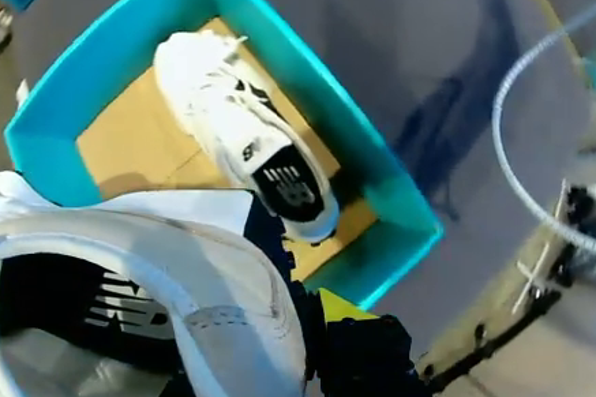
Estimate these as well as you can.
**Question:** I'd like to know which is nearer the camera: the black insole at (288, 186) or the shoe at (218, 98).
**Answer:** Closer: the shoe

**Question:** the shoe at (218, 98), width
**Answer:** The shoe at (218, 98): about 7.2 cm.

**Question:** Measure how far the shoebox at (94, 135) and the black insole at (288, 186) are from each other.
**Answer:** approx 28.5 cm

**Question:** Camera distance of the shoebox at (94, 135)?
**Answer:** About 33.2 cm from the camera.

